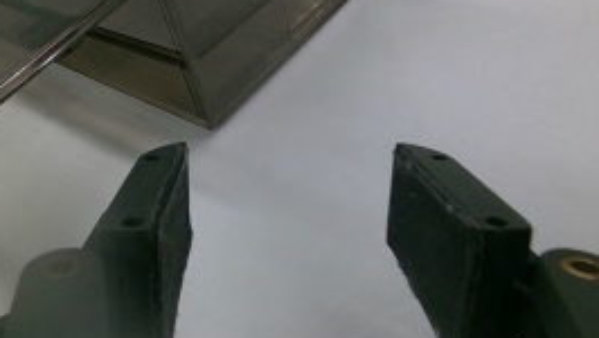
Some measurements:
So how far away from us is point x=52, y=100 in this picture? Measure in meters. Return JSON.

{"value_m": 0.240}

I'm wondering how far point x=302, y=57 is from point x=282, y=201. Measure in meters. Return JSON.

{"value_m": 0.082}

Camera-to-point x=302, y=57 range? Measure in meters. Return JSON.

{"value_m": 0.228}

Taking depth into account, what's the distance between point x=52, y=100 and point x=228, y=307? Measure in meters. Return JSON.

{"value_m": 0.158}

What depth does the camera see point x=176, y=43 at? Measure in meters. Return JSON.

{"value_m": 0.173}

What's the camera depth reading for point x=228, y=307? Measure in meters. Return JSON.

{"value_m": 0.152}

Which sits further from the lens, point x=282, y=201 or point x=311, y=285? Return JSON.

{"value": "point x=282, y=201"}

